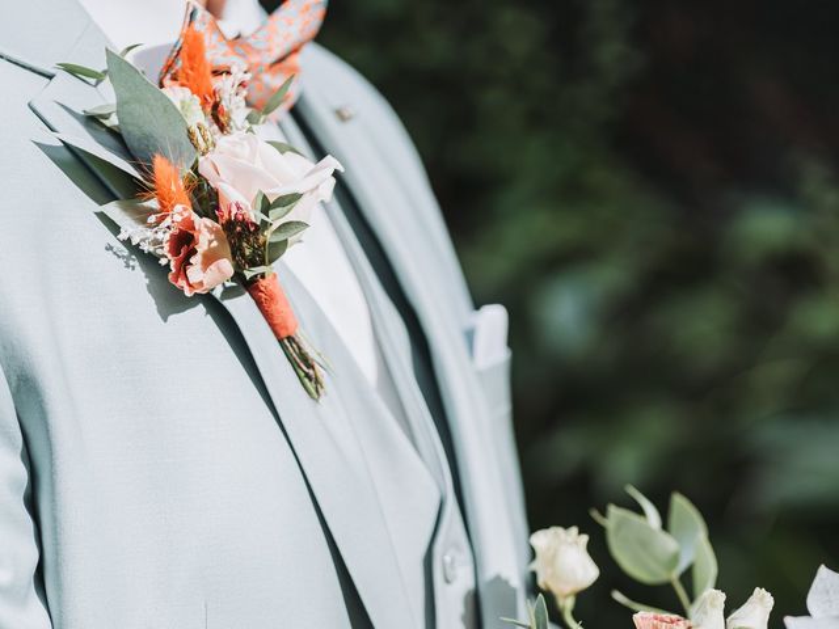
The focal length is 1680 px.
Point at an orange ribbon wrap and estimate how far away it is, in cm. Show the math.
Position in the image: (274, 305)
Endpoints: (260, 278), (290, 336)
Apparent size = sqrt((290 - 260)^2 + (336 - 278)^2) = 65 px
Actual size: about 2.5 cm
Depth = focal length * actual size / apparent size = 1680 * 2.5 / 65 = 64.6 cm
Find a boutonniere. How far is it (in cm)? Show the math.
Position in the image: (213, 185)
Endpoints: (123, 51), (323, 389)
Apparent size = sqrt((323 - 123)^2 + (389 - 51)^2) = 393 px
Actual size: about 14.5 cm
Depth = focal length * actual size / apparent size = 1680 * 14.5 / 393 = 62.0 cm
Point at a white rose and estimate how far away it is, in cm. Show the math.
Position in the image: (268, 173)
Endpoints: (201, 157), (333, 188)
Apparent size = sqrt((333 - 201)^2 + (188 - 157)^2) = 136 px
Actual size: about 5.0 cm
Depth = focal length * actual size / apparent size = 1680 * 5.0 / 136 = 61.8 cm
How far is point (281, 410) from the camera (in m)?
0.629
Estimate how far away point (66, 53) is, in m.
0.626
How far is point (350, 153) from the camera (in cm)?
78.8
